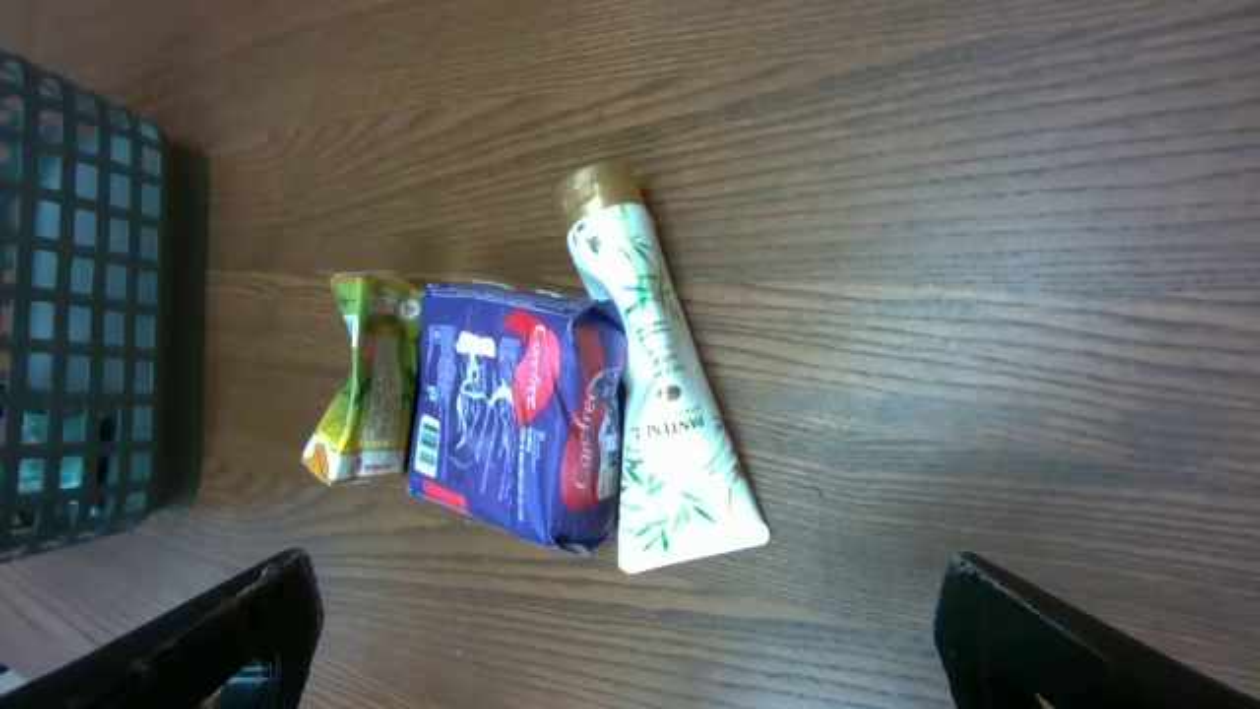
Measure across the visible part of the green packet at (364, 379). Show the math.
Actual size: about 13.0 cm
Opposite edges: (352, 480), (377, 275)
Size in the image = sqrt((377 - 352)^2 + (480 - 275)^2) = 207 px
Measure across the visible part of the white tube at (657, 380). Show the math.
Actual size: about 21.0 cm
Opposite edges: (610, 164), (696, 558)
Size in the image = sqrt((696 - 610)^2 + (558 - 164)^2) = 403 px
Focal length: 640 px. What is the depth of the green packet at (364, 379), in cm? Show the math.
Depth = focal length * actual size / size in the image = 640 * 13.0 / 207 = 40.2 cm
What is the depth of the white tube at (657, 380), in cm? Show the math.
Depth = focal length * actual size / size in the image = 640 * 21.0 / 403 = 33.3 cm
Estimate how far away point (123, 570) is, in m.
0.59
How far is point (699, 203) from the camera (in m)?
0.36
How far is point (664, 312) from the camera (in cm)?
32.4
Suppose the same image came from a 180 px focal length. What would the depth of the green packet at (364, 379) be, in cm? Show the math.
Depth = focal length * actual size / size in the image = 180 * 13.0 / 207 = 11.3 cm
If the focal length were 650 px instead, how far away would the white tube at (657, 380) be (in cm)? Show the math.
Depth = focal length * actual size / size in the image = 650 * 21.0 / 403 = 33.9 cm
